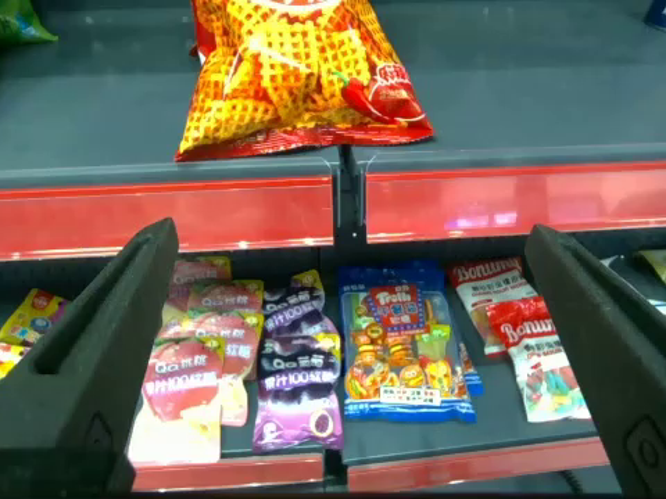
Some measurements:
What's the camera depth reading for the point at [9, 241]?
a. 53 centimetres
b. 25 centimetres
b. 25 centimetres
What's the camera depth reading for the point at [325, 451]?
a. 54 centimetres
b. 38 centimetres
a. 54 centimetres
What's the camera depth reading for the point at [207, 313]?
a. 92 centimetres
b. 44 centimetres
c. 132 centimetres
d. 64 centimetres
d. 64 centimetres
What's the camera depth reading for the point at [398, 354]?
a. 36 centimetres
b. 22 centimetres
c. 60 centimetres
c. 60 centimetres
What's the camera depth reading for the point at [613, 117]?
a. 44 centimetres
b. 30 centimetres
b. 30 centimetres
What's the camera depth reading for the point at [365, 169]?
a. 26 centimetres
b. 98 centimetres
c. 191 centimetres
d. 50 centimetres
a. 26 centimetres
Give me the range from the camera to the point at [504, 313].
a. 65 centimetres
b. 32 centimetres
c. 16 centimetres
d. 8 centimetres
a. 65 centimetres
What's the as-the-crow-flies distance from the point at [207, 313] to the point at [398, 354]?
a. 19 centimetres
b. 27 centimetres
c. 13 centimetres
b. 27 centimetres
